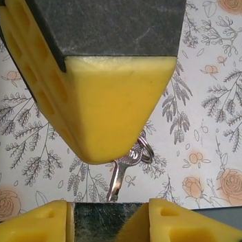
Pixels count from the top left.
Input: Looking at this photo, what's the depth of the padlock at x=96, y=238? Use centimetres. No need to be exact. Digits only.
Output: 8
